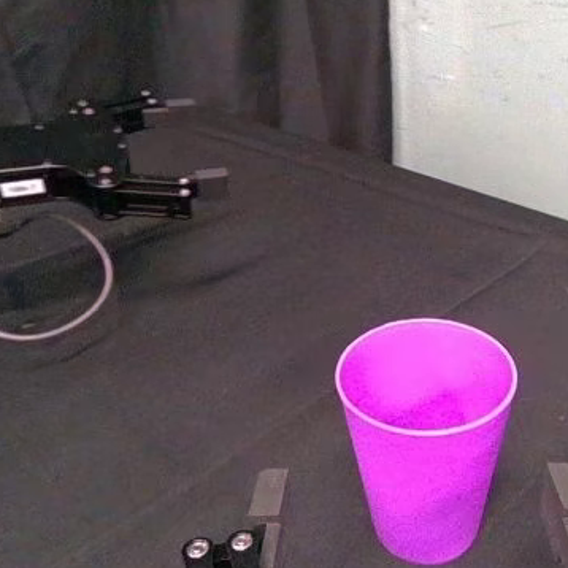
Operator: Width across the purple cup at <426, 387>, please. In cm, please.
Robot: 5.4 centimetres
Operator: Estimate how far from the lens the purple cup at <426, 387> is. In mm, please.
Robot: 260 millimetres
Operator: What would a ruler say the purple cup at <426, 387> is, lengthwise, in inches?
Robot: 3.6 inches
